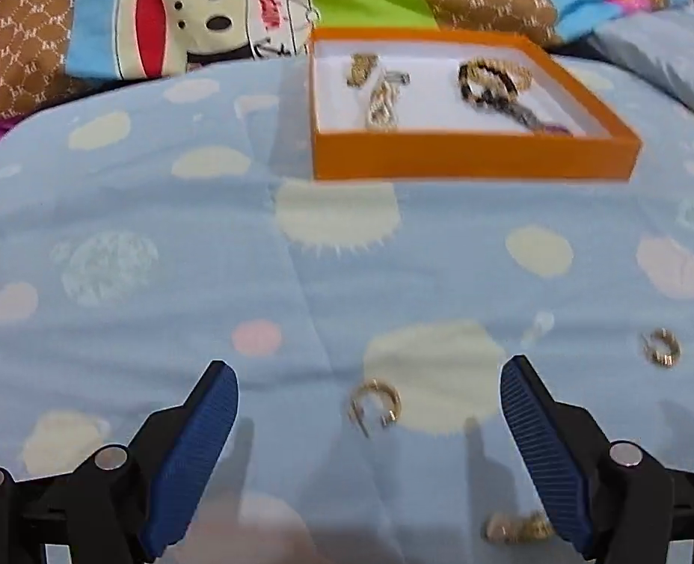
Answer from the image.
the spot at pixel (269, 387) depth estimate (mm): 165
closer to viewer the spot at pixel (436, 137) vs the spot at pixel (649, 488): spot at pixel (649, 488)
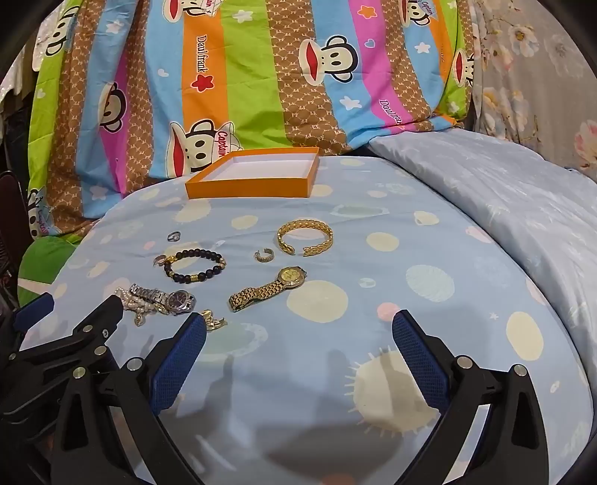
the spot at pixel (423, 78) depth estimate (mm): 572
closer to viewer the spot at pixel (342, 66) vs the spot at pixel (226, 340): spot at pixel (226, 340)
